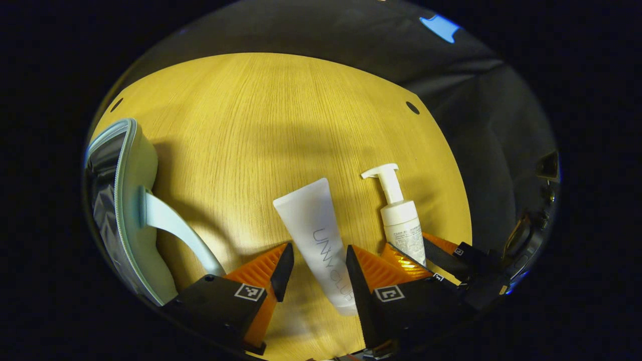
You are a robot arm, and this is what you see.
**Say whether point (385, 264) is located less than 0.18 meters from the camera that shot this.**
yes

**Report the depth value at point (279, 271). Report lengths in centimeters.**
9.6 centimeters

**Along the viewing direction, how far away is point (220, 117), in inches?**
6.1 inches

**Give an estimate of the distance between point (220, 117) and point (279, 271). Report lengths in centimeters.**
19.8 centimeters

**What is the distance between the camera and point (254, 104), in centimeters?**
17.9 centimeters

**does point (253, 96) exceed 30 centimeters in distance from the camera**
no

